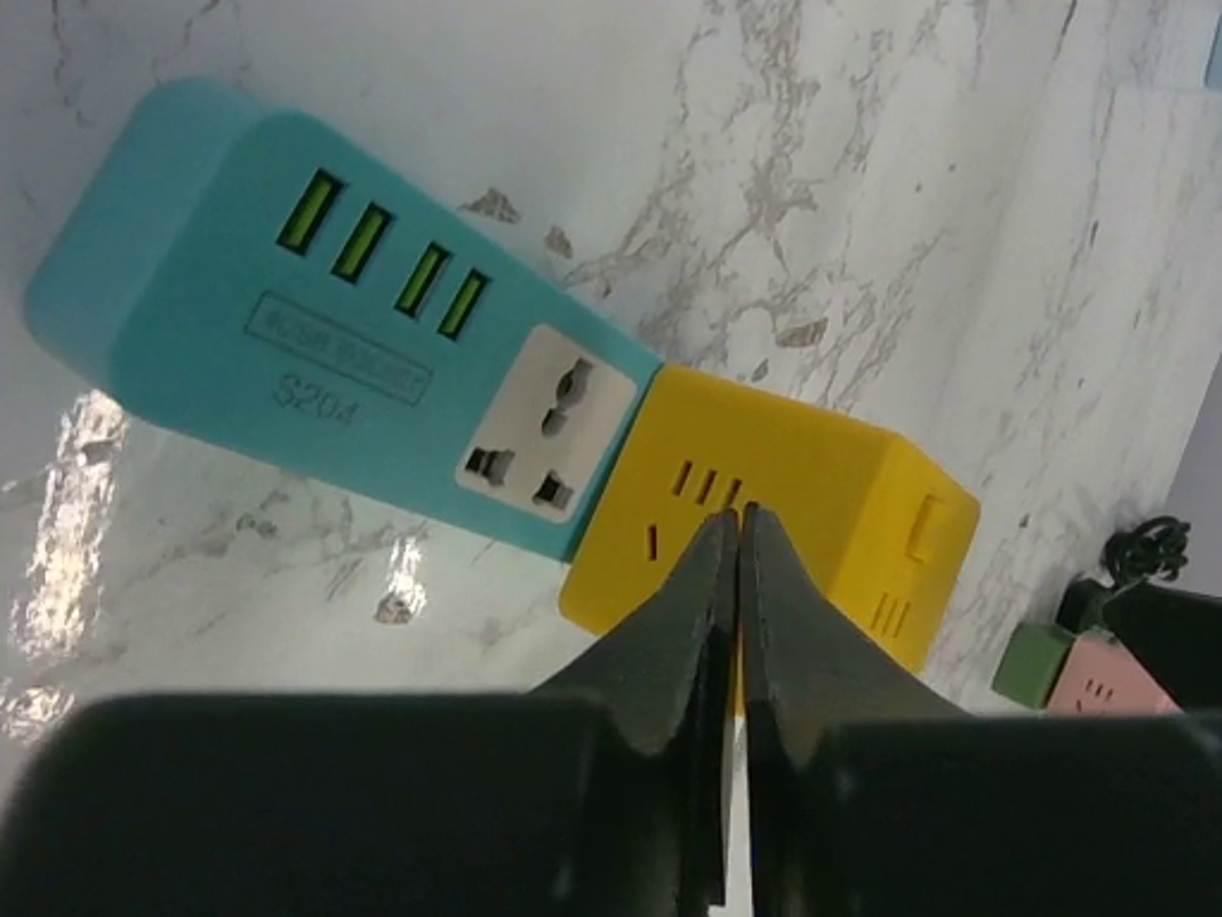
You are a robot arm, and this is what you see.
The estimated width of the teal USB socket block at x=247, y=278 is 4.7 cm.
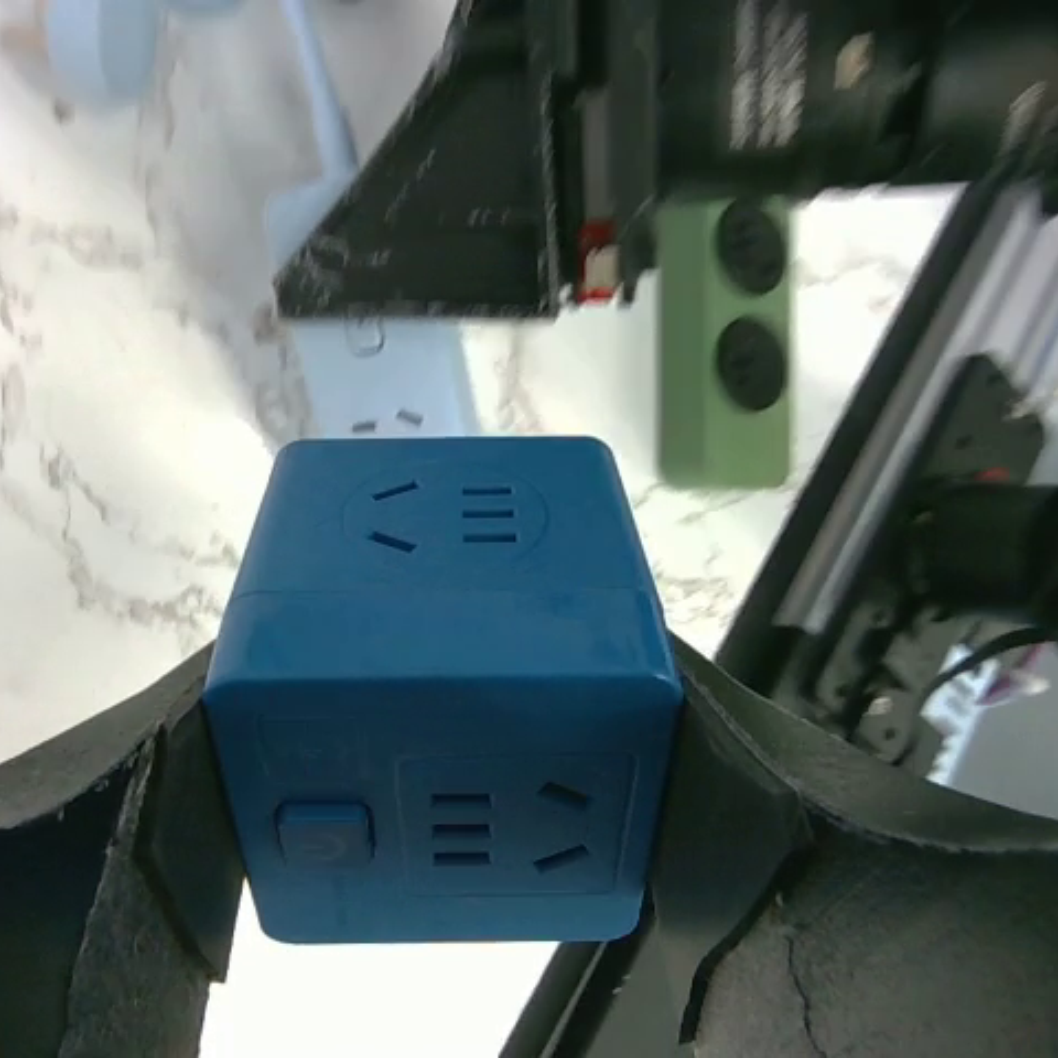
The estimated width of the blue plug at x=441, y=688 is 5.7 cm.
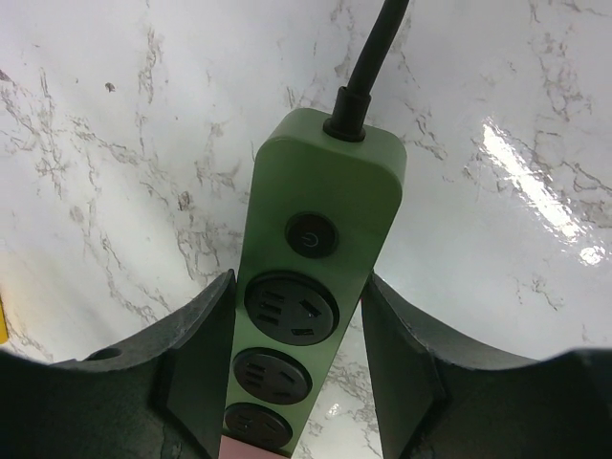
The estimated width of the round black switch at x=311, y=233 is 1.6 cm.
